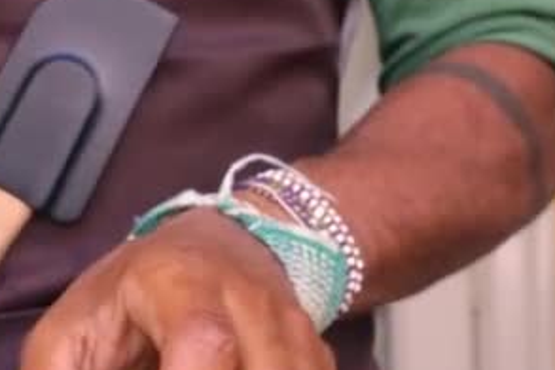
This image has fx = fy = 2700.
How far away does the kitchen utensil near (x=52, y=122) sit from the point where this was shot? No need to be exact. Reply in plain English.
It's about 109 centimetres away.
Estimate, in the real 3D scene, the distance from the white beaded bracelet near (x=311, y=219) to the beaded bracelet near (x=281, y=240). No need to be exact. Reply in plain English.
roughly 4 centimetres
Can you estimate how far the kitchen utensil near (x=52, y=122) is from point (x=46, y=63)? No need to be exact. Reply in plain English.
About 3 centimetres apart.
Any idea how far point (x=105, y=192) is from point (x=110, y=95)? No need to be exact. Reply in plain English.
It's about 4 centimetres.
Looking at this photo, what's the depth of the beaded bracelet near (x=281, y=240)? No need to be exact. Reply in plain English.
That's 97 centimetres.
Please verify whether the lens is less than 200 centimetres from the white beaded bracelet near (x=311, y=219).
Yes
From where this photo was taken, how far away is point (x=294, y=213)? No need to be exact. Reply in plain English.
Looks like 100 centimetres.
Check whether the distance from the camera to point (x=46, y=63) exceeds 200 centimetres.
No
